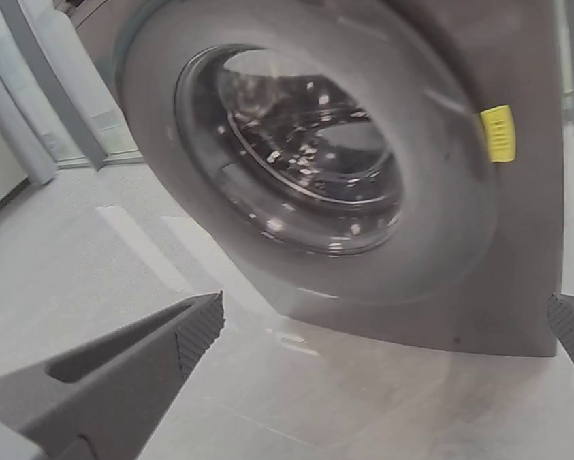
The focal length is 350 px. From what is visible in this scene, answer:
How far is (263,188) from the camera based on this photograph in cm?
54.8

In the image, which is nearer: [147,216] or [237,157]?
[237,157]

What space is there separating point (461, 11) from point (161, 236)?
4.652 ft

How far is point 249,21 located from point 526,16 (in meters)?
0.235

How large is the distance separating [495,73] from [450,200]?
0.149 metres

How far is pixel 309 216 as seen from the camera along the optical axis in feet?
1.752

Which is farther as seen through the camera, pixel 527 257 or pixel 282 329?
pixel 282 329

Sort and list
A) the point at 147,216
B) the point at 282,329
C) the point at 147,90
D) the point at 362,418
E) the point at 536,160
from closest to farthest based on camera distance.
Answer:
the point at 536,160 < the point at 147,90 < the point at 362,418 < the point at 282,329 < the point at 147,216

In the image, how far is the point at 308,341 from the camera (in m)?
0.799

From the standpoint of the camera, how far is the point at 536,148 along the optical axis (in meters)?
0.230

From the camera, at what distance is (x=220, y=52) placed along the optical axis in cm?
33.5

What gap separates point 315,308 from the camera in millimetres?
718

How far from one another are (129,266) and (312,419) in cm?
98.8

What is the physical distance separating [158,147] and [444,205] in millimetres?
396

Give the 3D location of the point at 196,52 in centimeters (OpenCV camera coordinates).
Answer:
(-10.5, -18.2, 35.1)

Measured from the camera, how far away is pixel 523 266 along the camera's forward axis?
34.4cm

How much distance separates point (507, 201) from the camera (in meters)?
0.287

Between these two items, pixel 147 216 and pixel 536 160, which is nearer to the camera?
pixel 536 160

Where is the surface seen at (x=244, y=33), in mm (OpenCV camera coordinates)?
(-46, -177, 297)

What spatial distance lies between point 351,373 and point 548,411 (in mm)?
359

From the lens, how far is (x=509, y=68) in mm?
194

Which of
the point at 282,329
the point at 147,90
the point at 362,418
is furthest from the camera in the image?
the point at 282,329

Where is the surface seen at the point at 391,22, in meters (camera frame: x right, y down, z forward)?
(0.071, -0.148, 0.216)
